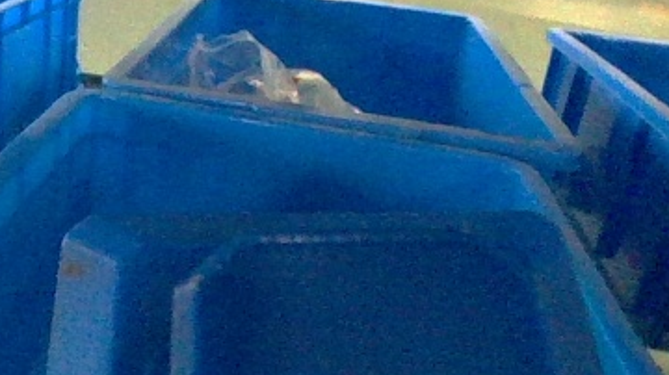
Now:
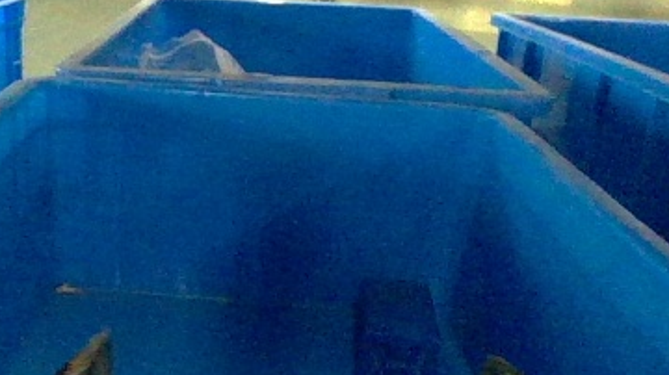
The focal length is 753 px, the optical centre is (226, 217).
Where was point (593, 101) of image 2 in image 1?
[630, 145]
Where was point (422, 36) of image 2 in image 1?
[472, 50]
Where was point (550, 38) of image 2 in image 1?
[599, 68]
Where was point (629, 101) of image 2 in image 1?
[663, 154]
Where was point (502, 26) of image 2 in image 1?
[556, 44]
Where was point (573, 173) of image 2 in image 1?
[576, 252]
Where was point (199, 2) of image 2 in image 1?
out of view
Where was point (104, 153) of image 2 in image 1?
[142, 166]
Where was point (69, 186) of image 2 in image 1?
[107, 193]
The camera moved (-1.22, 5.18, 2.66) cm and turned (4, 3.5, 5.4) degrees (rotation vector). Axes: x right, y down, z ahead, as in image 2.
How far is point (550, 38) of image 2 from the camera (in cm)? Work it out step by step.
In image 1: (599, 68)
Lens distortion: small
Without the rotation = (599, 68) rotated by (-4, -3.5, -5.4) degrees = (527, 94)
Parallax in y = 94 - 38 = 56 px
Pixels from centre = 94 - 217 = -123 px
Depth = (focal length · move down - pixels from centre · move ahead) / parallax = (753 · 5.18 - (-123) · 2.66) / 56 = (3900.54 - (-327.18)) / 56 = 4227.72 / 56 = 75.5 cm
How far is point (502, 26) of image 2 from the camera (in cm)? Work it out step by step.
In image 1: (556, 44)
Lens distortion: small
Without the rotation = (556, 44) rotated by (-4, -3.5, -5.4) degrees = (484, 75)
Parallax in y = 75 - 26 = 49 px
Pixels from centre = 75 - 217 = -142 px
Depth = (focal length · move down - pixels from centre · move ahead) / parallax = (753 · 5.18 - (-142) · 2.66) / 49 = (3900.54 - (-377.72)) / 49 = 4278.26 / 49 = 87.3 cm
